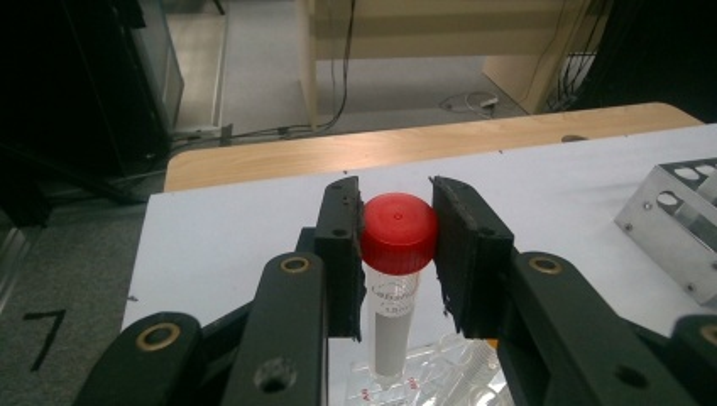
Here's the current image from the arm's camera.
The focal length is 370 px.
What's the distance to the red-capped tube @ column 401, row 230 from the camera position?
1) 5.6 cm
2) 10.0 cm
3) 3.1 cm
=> 2
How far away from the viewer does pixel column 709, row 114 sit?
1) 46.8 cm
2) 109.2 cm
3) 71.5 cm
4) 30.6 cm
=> 2
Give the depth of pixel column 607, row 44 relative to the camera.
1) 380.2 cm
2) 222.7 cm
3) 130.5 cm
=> 3
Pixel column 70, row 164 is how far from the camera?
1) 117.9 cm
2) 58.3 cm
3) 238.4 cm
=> 1
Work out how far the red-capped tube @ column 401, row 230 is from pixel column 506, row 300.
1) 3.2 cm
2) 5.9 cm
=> 1
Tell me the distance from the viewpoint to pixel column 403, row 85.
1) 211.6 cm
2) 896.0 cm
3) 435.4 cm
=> 1
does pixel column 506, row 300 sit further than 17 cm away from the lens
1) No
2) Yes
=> 1
